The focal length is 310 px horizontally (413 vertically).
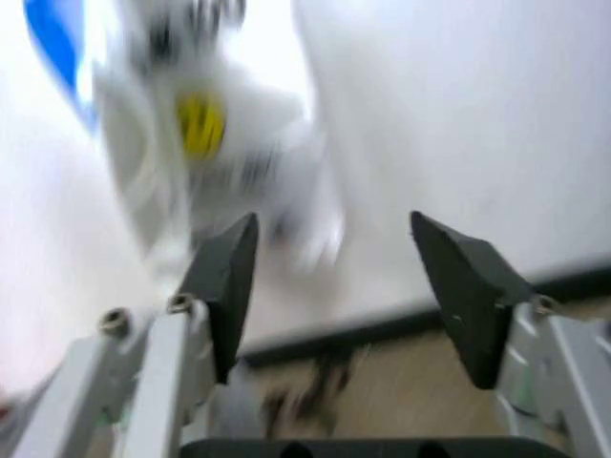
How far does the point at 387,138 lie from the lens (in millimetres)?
386

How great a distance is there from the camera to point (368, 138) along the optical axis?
0.39 metres

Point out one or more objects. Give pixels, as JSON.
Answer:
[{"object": "blurred garbage bag", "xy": [200, 125]}]

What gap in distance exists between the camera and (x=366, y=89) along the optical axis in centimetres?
36.3

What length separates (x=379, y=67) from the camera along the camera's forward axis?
35.4cm
